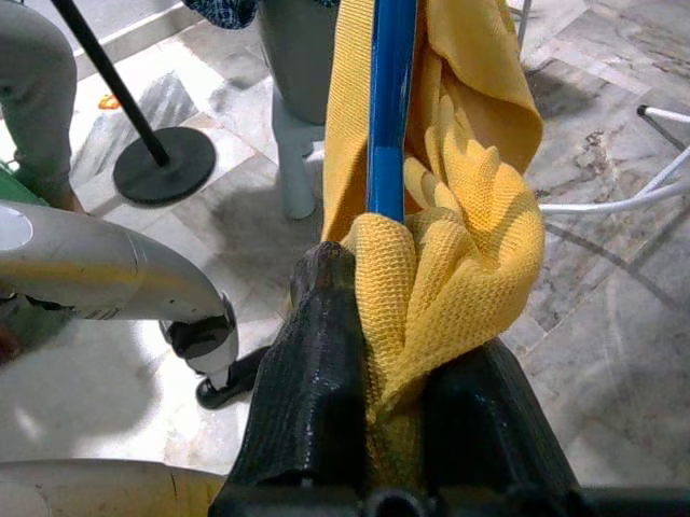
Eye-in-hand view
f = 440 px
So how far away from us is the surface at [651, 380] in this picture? It's roughly 33.0 in from the lens.
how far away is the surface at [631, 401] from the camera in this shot 32.4 in or so.
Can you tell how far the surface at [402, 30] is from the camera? 3.7 in from the camera.
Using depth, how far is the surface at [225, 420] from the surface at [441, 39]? Estimated: 34.6 in.
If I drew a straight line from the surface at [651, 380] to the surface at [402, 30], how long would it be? About 38.9 in, straight-line.
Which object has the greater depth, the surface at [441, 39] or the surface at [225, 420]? The surface at [225, 420] lies farther out.
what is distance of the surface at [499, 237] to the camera It's roughly 3.1 in from the lens.
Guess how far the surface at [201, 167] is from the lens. Somewhere near 47.9 in.
